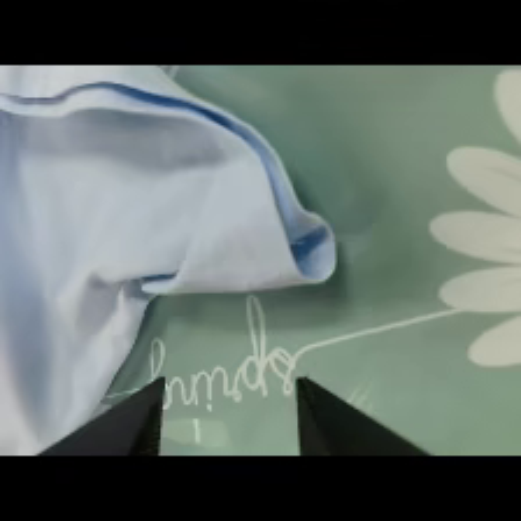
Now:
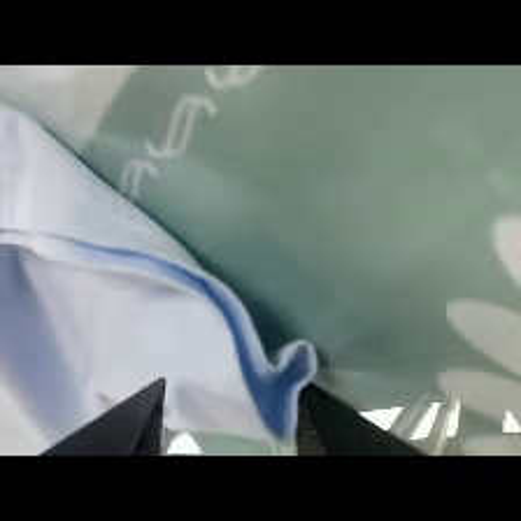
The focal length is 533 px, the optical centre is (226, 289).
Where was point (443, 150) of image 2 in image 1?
out of view
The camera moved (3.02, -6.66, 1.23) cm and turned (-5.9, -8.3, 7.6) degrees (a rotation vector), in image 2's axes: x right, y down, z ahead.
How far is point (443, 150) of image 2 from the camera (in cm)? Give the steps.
Match in image 1: out of view, so can't triangulate
Depth ~ 12.1 cm
